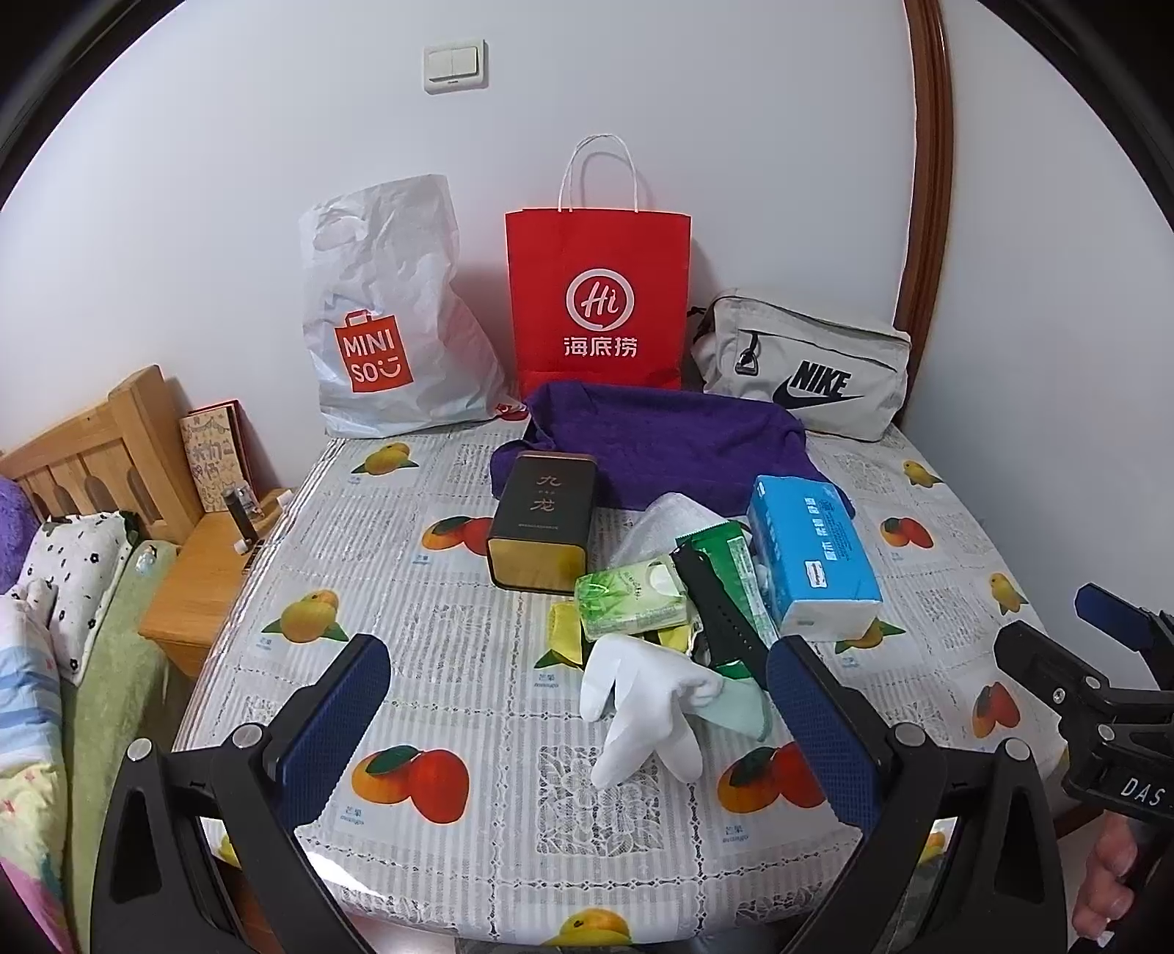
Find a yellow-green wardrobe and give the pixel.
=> no yellow-green wardrobe in this image
Estimate the camera's range to the tissue pack at pixel (811, 562). Report lengths in metres. Digits only.
=> 0.324
Find the zip pouch. Give the pixel, then the depth in metres.
=> (800, 368), 0.551 meters
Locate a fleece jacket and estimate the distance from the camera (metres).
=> not found
Locate any towel and estimate the distance from the camera (metres).
=> (661, 441), 0.551 meters
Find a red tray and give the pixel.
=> not in this picture
